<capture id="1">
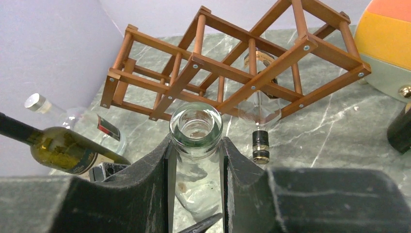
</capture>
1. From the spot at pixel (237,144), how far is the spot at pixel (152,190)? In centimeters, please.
40.6
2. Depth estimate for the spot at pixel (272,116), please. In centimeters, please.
38.9
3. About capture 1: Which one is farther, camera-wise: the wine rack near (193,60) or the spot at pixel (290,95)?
spot at pixel (290,95)
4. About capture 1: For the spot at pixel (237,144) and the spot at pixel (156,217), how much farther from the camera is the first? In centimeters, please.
38.9
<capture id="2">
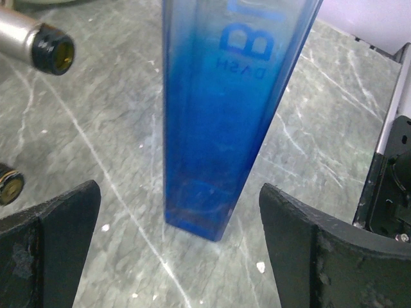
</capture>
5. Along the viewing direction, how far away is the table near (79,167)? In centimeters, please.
28.9
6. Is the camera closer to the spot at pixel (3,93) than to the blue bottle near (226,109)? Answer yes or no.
No
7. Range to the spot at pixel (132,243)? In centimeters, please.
26.6
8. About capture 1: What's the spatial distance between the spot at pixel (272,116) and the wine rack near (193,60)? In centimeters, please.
18.1
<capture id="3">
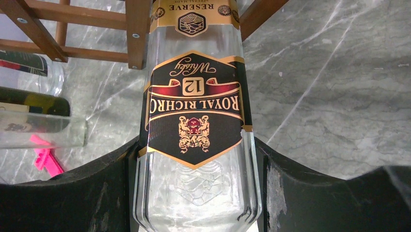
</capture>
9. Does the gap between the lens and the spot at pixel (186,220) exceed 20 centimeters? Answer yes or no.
No
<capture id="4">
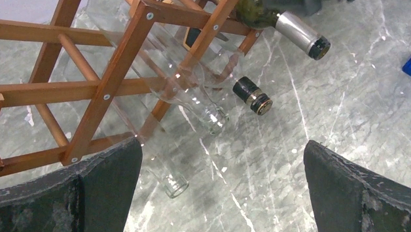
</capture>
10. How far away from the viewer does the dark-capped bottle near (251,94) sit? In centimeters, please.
38.2
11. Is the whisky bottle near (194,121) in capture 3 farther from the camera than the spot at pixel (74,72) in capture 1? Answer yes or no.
No
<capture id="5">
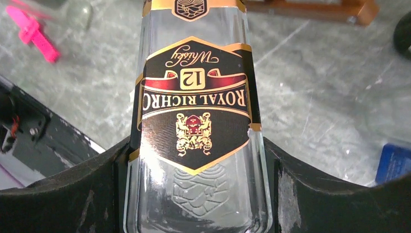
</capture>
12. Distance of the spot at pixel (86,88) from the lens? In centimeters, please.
45.8
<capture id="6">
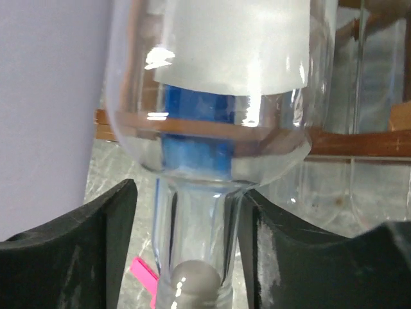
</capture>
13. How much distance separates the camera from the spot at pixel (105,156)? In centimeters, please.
52.3
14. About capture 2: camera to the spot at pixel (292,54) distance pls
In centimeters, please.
12.4
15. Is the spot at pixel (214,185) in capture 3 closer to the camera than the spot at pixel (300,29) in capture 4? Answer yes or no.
Yes
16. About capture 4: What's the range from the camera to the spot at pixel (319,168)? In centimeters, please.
11.8
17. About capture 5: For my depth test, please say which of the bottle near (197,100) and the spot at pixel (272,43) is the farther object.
spot at pixel (272,43)
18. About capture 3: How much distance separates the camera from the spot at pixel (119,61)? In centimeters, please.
31.1
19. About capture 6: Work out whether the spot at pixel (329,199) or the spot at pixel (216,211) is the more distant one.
spot at pixel (329,199)
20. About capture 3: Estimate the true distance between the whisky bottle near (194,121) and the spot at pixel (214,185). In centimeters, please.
3.4
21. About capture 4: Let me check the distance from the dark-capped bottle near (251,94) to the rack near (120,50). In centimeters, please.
17.8
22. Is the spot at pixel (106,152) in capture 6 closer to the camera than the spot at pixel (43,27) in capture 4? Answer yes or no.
No
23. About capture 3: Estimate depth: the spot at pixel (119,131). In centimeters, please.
34.1
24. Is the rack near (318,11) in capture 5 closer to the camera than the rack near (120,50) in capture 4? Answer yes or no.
Yes
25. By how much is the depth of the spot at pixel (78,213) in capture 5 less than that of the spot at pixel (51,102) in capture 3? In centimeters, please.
32.6
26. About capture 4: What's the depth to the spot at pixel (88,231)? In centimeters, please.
10.0
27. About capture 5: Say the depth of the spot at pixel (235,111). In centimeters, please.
11.3
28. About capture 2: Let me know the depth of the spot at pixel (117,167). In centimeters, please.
29.8
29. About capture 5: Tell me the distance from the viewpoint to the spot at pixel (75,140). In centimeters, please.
46.8
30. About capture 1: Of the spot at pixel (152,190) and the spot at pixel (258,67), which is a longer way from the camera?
spot at pixel (258,67)
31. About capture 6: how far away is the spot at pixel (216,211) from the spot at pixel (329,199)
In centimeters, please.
22.3
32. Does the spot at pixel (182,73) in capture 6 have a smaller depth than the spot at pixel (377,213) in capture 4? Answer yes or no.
No
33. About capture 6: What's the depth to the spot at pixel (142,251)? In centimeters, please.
45.6
